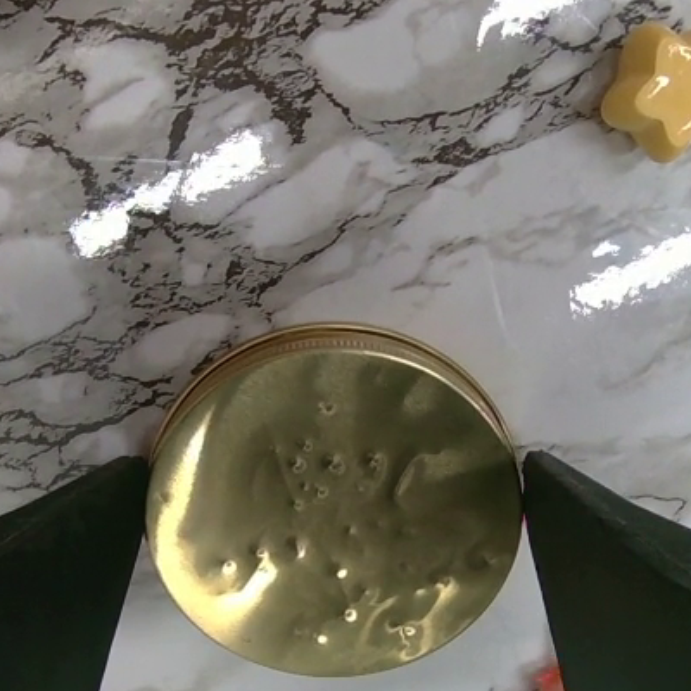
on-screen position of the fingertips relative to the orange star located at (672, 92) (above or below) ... Below.
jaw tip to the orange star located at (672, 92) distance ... 10 centimetres.
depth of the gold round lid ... 14 centimetres.
